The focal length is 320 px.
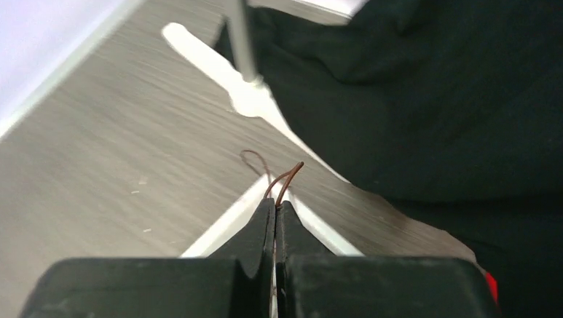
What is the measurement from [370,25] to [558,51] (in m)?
0.28

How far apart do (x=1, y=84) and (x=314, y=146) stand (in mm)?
530

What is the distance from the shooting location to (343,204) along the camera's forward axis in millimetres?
360

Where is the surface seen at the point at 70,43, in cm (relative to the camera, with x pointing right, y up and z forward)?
(-38.6, 21.1, 57.6)

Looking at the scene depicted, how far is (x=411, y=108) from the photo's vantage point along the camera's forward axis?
0.28m

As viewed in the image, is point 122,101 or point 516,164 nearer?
point 516,164

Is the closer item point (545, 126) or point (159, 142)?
point (545, 126)

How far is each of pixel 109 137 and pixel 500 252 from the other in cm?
45.7

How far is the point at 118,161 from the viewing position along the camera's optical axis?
0.42 meters

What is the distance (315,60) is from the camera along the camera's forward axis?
0.41 metres

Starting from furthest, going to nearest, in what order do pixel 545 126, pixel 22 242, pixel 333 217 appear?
1. pixel 22 242
2. pixel 333 217
3. pixel 545 126

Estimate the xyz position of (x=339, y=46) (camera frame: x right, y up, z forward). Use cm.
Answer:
(7.5, 14.3, 40.7)

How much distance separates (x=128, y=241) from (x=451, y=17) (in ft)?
1.28

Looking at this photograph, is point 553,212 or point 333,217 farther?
point 333,217

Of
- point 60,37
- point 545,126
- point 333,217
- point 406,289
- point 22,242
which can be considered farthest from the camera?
point 60,37

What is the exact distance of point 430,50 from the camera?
0.26 m

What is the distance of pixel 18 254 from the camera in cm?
37.5

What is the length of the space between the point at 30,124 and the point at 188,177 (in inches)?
10.76

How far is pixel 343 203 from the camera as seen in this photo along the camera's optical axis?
360 mm

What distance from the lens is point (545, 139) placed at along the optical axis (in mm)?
119

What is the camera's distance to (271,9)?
1.511 feet

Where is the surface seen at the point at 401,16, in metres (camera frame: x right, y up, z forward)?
(0.116, 0.137, 0.305)

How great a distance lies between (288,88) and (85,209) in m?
0.30
